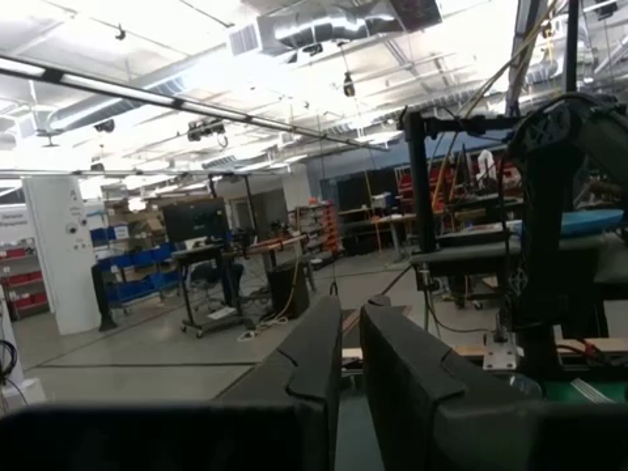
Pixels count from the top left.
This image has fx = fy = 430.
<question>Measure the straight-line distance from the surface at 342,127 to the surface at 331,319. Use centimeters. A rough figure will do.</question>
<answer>644</answer>
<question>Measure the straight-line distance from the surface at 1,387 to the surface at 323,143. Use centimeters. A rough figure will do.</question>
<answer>479</answer>
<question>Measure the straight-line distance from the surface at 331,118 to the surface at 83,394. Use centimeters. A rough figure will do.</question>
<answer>465</answer>
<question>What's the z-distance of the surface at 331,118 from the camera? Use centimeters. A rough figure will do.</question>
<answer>624</answer>
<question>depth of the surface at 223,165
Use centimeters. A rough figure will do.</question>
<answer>636</answer>
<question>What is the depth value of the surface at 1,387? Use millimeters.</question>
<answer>3053</answer>
